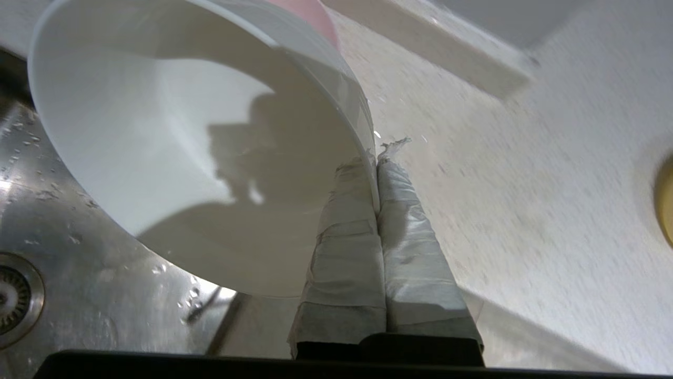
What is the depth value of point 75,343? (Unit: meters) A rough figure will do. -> Around 0.45 metres
